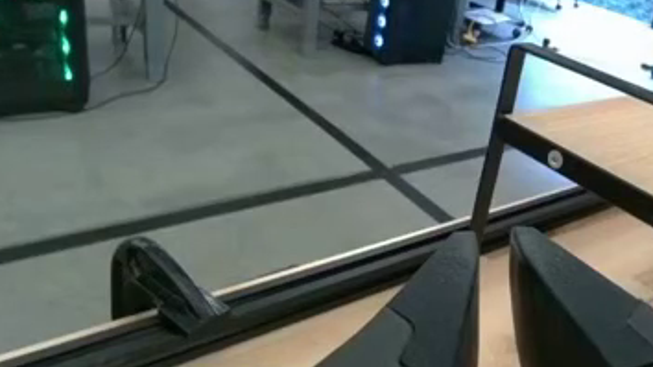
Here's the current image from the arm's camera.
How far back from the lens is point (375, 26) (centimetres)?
311
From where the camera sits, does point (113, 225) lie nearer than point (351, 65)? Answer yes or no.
yes
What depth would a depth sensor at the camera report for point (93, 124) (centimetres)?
232
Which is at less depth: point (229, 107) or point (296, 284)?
point (296, 284)
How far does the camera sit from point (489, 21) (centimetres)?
356
